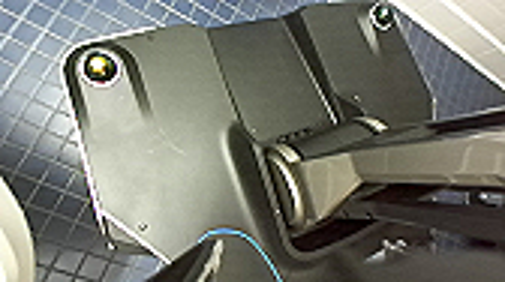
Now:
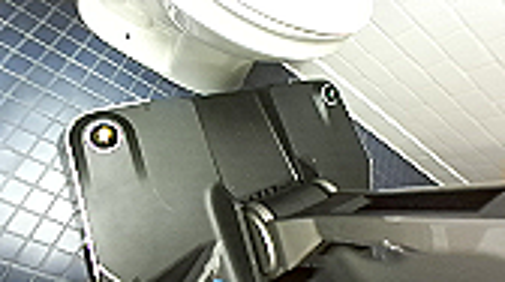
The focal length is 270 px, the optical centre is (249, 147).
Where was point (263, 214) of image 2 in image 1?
[286, 155]
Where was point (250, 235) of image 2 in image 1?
[273, 181]
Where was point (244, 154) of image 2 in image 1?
[270, 92]
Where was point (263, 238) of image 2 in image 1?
[287, 183]
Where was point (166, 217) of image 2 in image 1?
[175, 160]
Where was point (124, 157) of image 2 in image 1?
[125, 91]
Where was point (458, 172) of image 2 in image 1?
out of view
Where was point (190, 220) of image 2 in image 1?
[203, 164]
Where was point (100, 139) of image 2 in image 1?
[96, 71]
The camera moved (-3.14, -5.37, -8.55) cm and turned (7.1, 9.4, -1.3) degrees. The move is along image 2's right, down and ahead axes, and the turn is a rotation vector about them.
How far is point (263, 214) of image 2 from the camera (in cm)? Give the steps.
Same point in image 1: (286, 155)
Lens distortion: small
With the camera's turn undone = (286, 155) rotated by (-7.1, -9.4, 1.3) degrees = (241, 189)
Parallax in y = 189 - 214 = -25 px
Pixels from centre = 189 - 147 = 42 px
Depth = (focal length · move down - pixels from centre · move ahead) / parallax = (270 · (-5.37) - 42 · (-8.55)) / (-25) = (-1449.9 - (-359.1)) / (-25) = -1090.8 / (-25) = 43.6 cm
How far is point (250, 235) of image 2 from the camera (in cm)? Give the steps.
Same point in image 1: (273, 181)
Lens distortion: small
With the camera's turn undone = (273, 181) rotated by (-7.1, -9.4, 1.3) degrees = (227, 216)
Parallax in x = 227 - 250 = -23 px
Pixels from centre = 227 - 249 = -22 px
Depth = (focal length · move right - pixels from centre · move ahead) / parallax = (270 · (-3.14) - (-22) · (-8.55)) / (-23) = (-847.8 - 188.1) / (-23) = -1035.9 / (-23) = 45.0 cm
